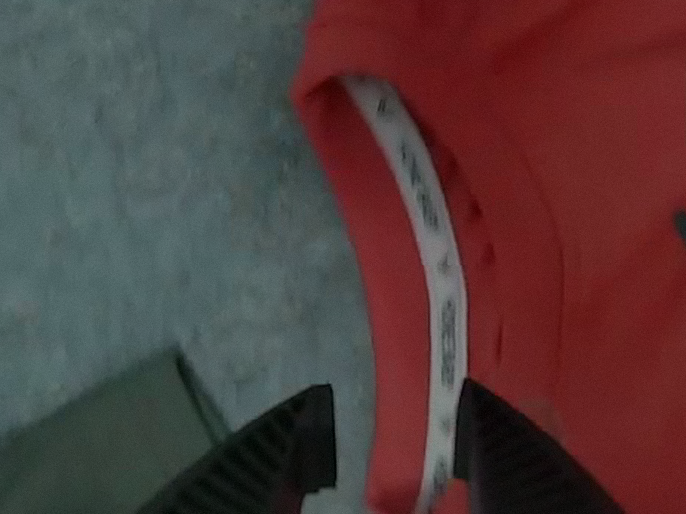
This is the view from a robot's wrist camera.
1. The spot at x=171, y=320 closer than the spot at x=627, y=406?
no
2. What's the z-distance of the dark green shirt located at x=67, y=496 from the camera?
193 mm
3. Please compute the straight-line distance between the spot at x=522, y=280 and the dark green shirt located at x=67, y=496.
141 mm
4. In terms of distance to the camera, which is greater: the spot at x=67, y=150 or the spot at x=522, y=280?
the spot at x=67, y=150
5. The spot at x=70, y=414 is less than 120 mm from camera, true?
no
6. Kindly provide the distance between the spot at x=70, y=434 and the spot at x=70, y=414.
7 mm
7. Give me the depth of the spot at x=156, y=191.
194 mm
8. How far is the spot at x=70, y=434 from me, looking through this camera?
194 mm
